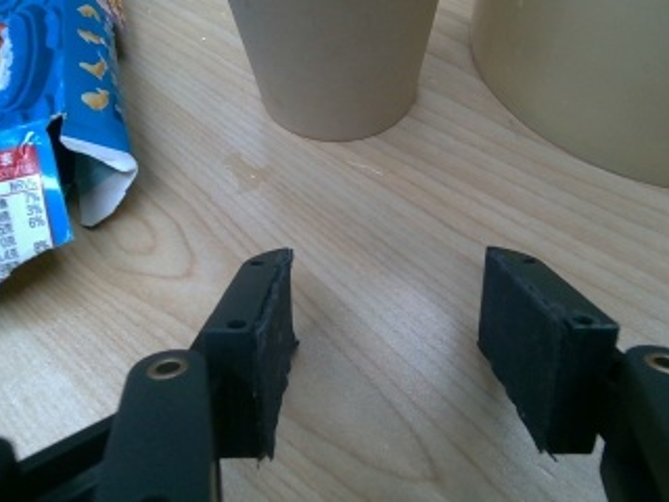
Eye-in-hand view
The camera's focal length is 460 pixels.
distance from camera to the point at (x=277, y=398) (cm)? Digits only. 7.8
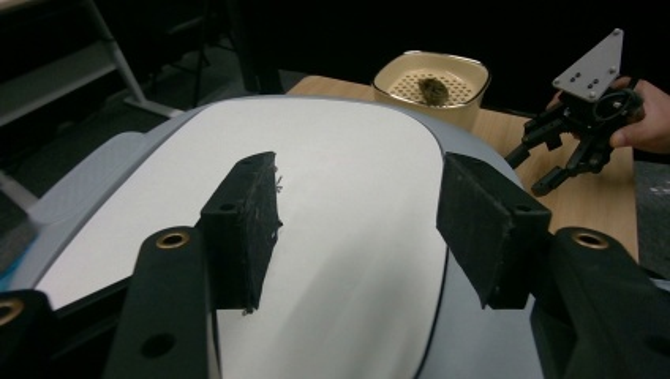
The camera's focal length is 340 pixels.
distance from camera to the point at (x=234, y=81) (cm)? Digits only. 213.9
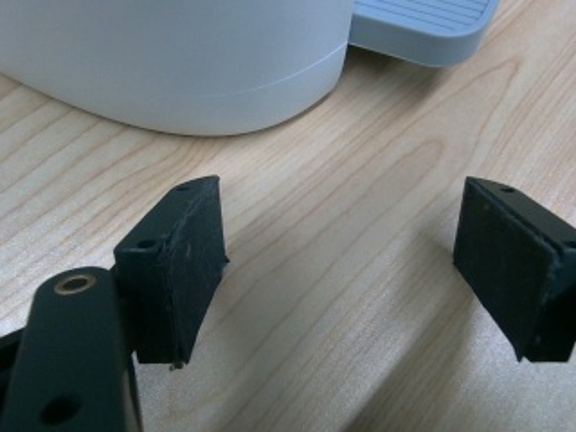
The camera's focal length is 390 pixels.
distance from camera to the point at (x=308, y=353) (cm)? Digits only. 9.5
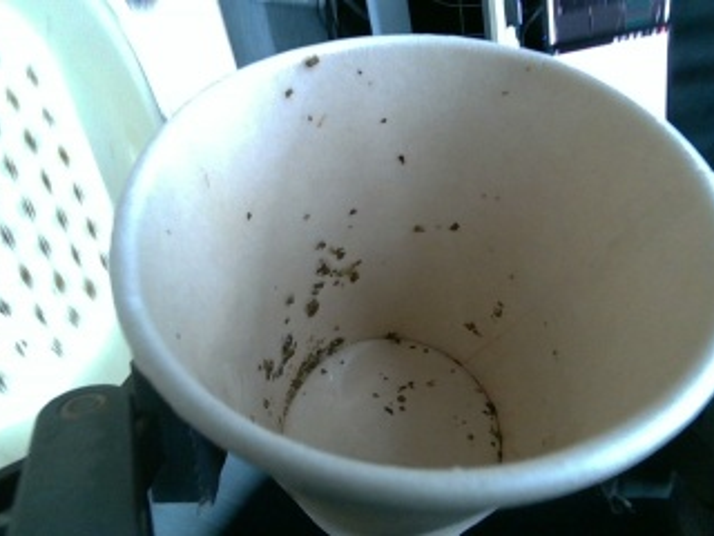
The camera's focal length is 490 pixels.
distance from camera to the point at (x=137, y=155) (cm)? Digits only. 17.0
